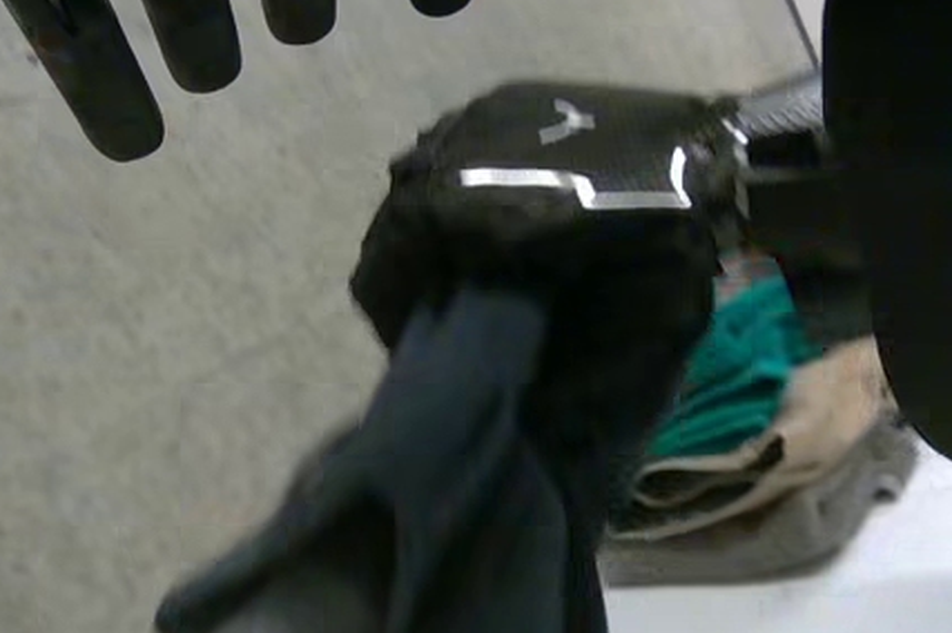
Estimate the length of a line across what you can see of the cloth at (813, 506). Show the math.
Physical size ≈ 22.1 cm
Endpoints: (641, 585), (915, 460)
Size in the image = √((915 − 641)² + (585 − 460)²) = 301 px
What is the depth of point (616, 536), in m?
0.680
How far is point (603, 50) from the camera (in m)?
1.515
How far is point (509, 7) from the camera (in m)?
1.317
